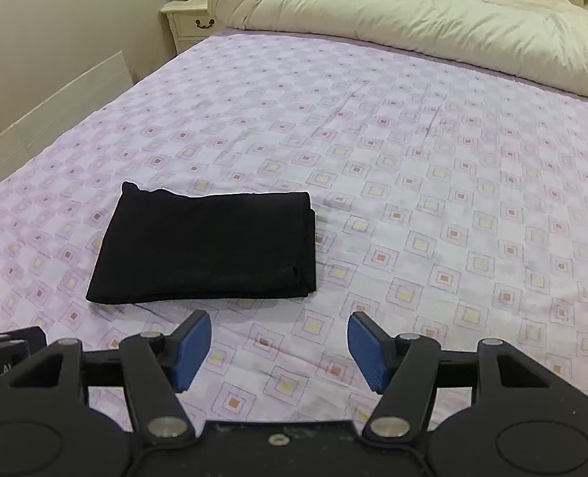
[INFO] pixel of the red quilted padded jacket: can't see any red quilted padded jacket
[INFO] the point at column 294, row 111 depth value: 68.6 centimeters
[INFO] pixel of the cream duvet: column 448, row 21
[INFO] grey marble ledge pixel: not in the image
